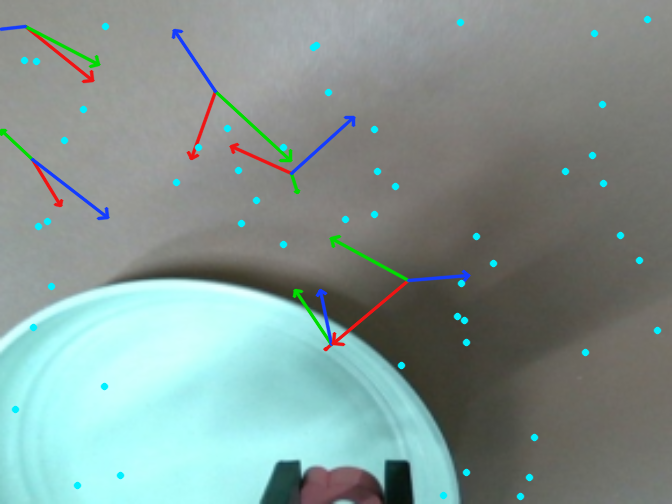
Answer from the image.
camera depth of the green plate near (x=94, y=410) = 219 mm
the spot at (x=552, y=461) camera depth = 213 mm
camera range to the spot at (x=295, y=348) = 199 mm
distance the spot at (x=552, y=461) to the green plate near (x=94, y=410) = 189 mm
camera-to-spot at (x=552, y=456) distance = 212 mm
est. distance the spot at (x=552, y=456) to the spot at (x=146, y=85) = 209 mm
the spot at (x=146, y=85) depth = 188 mm
